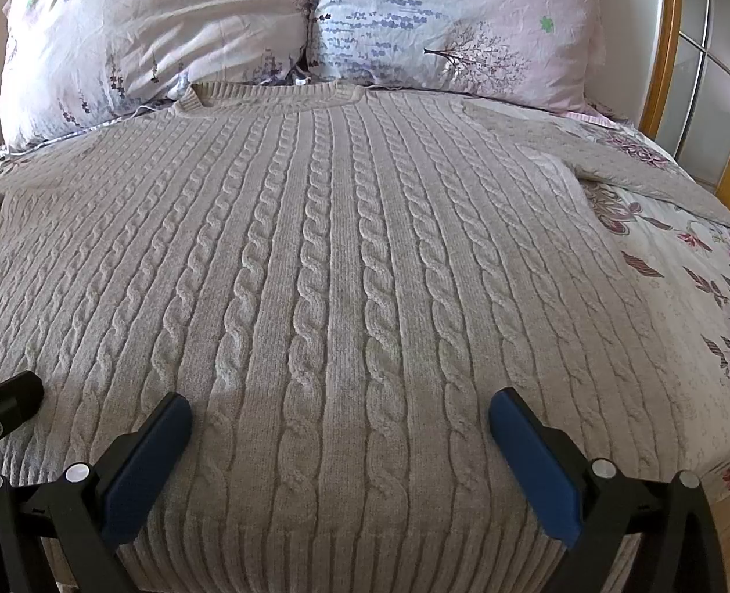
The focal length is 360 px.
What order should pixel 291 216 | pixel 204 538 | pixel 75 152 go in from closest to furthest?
1. pixel 204 538
2. pixel 291 216
3. pixel 75 152

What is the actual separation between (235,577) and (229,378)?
7.0cm

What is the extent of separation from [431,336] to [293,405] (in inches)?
2.33

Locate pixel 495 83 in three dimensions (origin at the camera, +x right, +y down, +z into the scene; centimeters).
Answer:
(18.6, -29.3, 41.0)

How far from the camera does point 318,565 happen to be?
0.08 m

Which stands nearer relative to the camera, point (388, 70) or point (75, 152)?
point (75, 152)

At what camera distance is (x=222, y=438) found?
105mm

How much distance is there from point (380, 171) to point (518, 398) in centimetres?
17.8

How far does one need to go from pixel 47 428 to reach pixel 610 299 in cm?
26.8

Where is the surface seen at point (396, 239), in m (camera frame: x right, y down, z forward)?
(0.016, -0.029, 0.179)

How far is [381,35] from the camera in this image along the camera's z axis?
373 mm

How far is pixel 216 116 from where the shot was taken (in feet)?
1.09

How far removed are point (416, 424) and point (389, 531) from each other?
3.7cm

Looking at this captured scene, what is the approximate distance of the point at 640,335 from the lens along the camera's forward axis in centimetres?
14.1

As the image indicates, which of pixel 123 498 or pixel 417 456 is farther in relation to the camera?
pixel 417 456

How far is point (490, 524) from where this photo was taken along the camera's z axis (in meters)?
0.09

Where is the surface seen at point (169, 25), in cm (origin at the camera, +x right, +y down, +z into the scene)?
(-23.8, -34.2, 30.2)

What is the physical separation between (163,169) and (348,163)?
0.15 meters

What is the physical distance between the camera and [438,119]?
1.065 ft

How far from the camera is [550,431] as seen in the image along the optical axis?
84mm

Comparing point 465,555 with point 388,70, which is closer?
point 465,555

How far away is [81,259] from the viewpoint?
0.16m

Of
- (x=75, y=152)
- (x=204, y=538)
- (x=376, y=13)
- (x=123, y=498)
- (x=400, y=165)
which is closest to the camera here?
(x=123, y=498)
